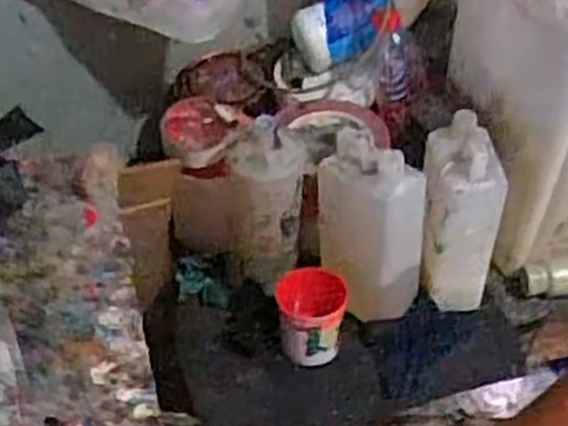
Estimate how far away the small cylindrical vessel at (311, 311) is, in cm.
93.0
